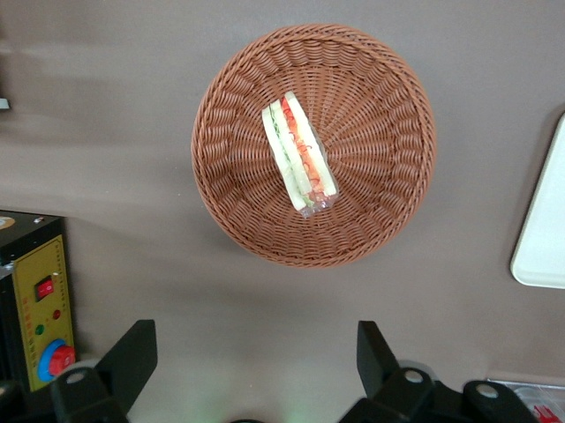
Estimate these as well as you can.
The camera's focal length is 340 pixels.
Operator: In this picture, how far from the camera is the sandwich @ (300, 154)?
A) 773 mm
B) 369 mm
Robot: B)
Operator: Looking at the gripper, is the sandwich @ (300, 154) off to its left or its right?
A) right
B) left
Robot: A)
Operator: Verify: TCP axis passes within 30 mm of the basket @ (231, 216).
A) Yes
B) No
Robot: B)
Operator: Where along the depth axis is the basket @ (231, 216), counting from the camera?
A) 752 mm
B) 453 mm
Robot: B)
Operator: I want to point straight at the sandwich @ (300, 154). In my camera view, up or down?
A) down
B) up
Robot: B)
